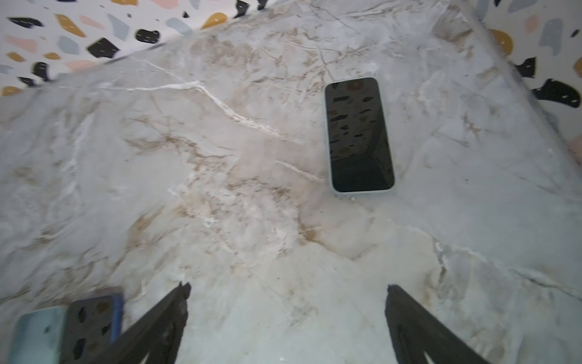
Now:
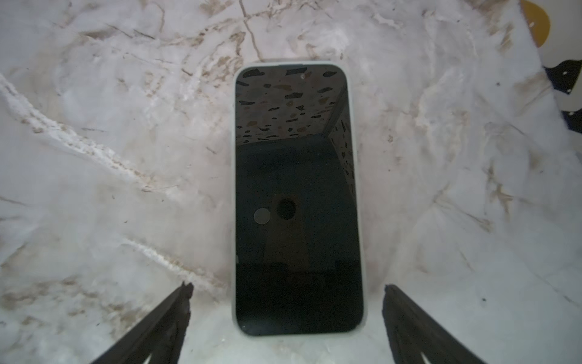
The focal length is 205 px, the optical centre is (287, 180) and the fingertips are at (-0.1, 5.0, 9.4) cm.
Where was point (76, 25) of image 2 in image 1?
[250, 79]
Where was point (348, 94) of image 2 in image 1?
[379, 90]
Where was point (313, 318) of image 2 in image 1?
[369, 184]
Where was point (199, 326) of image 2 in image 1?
[313, 195]
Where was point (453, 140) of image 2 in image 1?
[441, 105]
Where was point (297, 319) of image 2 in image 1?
[362, 186]
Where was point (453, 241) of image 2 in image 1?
[445, 152]
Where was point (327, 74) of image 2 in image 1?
[367, 85]
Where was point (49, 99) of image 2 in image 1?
[241, 108]
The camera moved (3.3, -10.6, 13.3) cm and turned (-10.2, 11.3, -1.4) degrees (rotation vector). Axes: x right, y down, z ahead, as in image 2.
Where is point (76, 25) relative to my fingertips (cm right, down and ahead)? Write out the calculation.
Match in image 1: (250, 79)
Lens distortion: small
Without the rotation = (250, 79) rotated by (10.2, -11.3, 1.4) degrees = (202, 19)
Disparity in x = 202 − 76 = 126 px
Pixels from centre = 202 − 287 = -85 px
Depth = (focal length × move right − pixels from centre × move ahead) / disparity = (205 × 3.3 − (-85) × 13.3) / 126 = (676.5 − (-1130.5)) / 126 = 1807 / 126 = 14.3 cm
Right of the camera ≈ -14.7 cm
Down from the camera ≈ -10.1 cm
Offset = (right, down, depth) − fingertips = (-14.7, -10.1, 14.3) − (-0.1, 5.0, 9.4) = (-14.6, -15.1, 4.9) cm
Between the fingers? no
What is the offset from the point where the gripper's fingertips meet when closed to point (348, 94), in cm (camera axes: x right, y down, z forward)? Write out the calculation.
Match in image 1: (379, 90)
Lens distortion: small, but non-square pixels can throw off triangulation
Depth ≈ 12.6 cm
Right of the camera ≈ 3.8 cm
Down from the camera ≈ -5.0 cm
Offset = (right, down, depth) − fingertips = (3.8, -5.0, 12.6) − (-0.1, 5.0, 9.4) = (3.9, -10.0, 3.2) cm
Between the fingers? no
